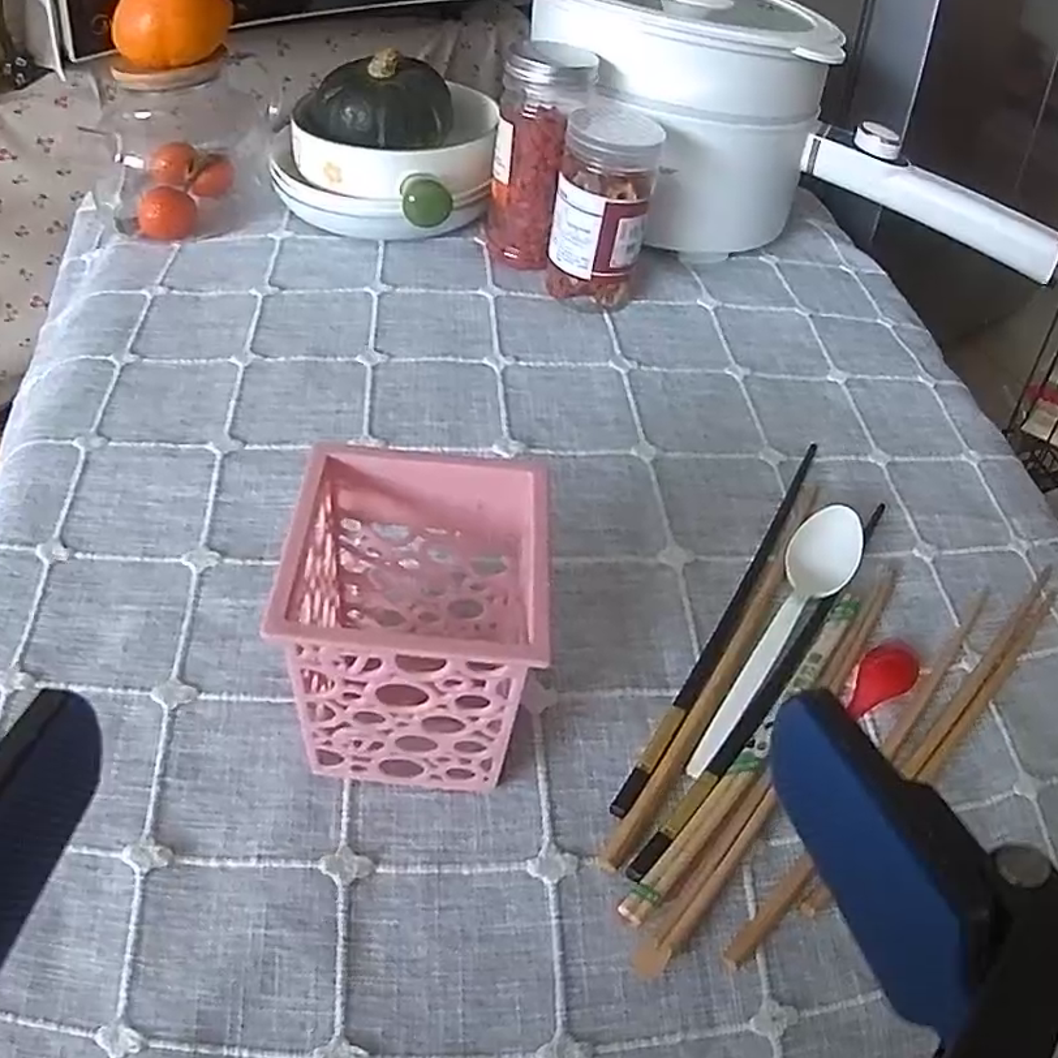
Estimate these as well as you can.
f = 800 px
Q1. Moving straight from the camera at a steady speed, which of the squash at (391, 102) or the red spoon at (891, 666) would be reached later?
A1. the squash

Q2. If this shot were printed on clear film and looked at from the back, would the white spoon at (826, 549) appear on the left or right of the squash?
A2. left

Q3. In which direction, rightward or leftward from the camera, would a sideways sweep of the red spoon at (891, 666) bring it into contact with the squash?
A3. leftward

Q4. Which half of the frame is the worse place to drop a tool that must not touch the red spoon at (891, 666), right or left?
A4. right

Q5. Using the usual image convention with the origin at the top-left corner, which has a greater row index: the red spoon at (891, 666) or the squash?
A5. the red spoon

